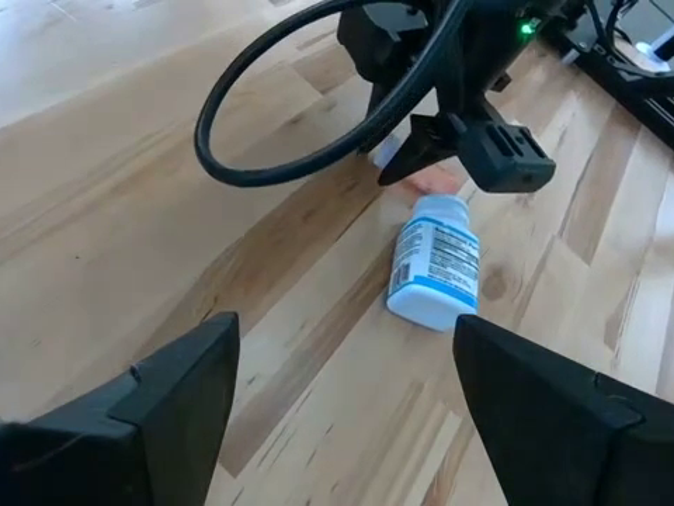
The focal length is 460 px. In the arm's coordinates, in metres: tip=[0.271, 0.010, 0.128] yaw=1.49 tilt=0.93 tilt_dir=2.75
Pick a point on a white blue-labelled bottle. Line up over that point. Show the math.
White blue-labelled bottle: at (437, 263)
Spot straight below the gripper: (227, 428)
Error right in the picture ≈ 0.111 m
Error up in the picture ≈ 0.095 m
Picture right, in the arm's axes = (cos(yaw), sin(yaw)) = (cos(1.49), sin(1.49)) = (0.081, 0.997)
Picture up, in the arm's axes = (-sin(yaw), cos(yaw)) = (-0.997, 0.081)
Move = error right × picture right + error up × picture up = 0.111 × (0.081, 0.997) + 0.095 × (-0.997, 0.081) = (-0.086, 0.118) m
New position = tip + move = (0.271, 0.010) + (-0.086, 0.118) = (0.185, 0.128) m
Distance to move = √((-0.086)² + 0.118²) = 0.146 m
Lined up to begin with (within 0.02 m)? 0.146 ≥ 0.02, so no
